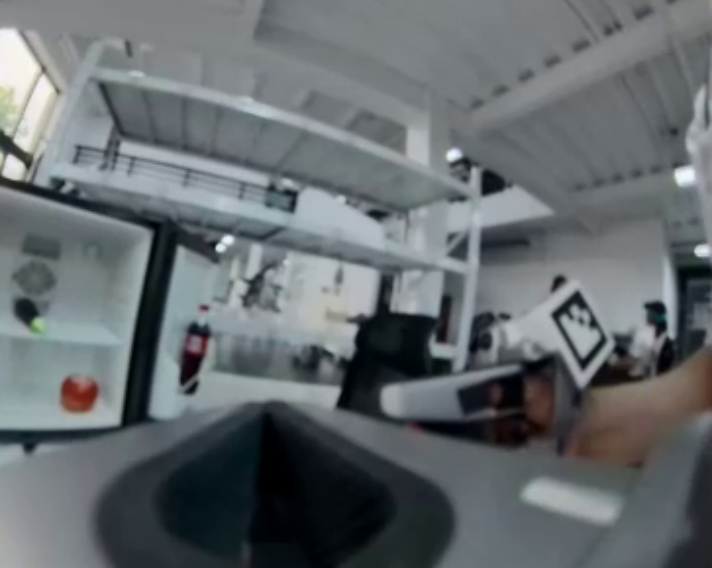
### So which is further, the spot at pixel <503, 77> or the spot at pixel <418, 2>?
The spot at pixel <503, 77>.

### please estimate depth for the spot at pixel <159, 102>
Approx. 2.9 ft.

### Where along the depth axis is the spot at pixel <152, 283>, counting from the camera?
Approx. 1.5 ft.

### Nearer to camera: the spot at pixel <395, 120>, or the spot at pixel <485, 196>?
The spot at pixel <395, 120>.

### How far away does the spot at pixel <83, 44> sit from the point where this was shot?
Approx. 7.6 ft.

